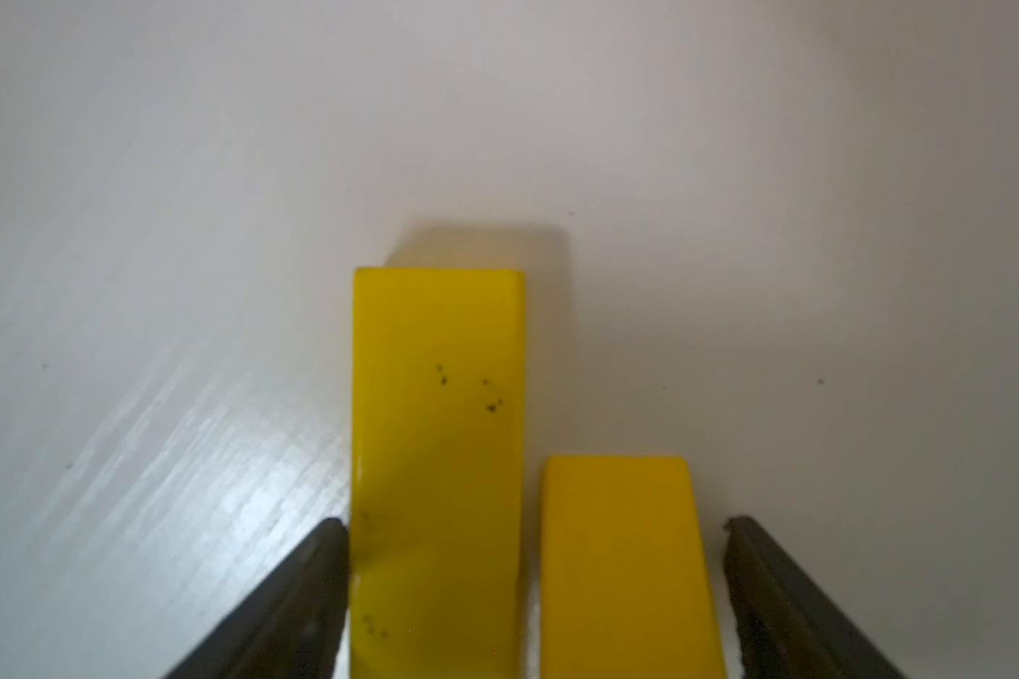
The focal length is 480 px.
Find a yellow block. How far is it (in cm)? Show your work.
Position in the image: (436, 322)
Endpoints: (353, 491), (521, 492)
Span in the image = sqrt((521 - 353)**2 + (492 - 491)**2) = 168 px
Real span ~ 2.9 cm
Depth = focal length * real span / span in the image = 480 * 2.9 / 168 = 8.3 cm
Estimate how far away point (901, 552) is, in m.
0.103
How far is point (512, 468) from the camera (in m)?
0.085
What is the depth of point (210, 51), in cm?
9.8
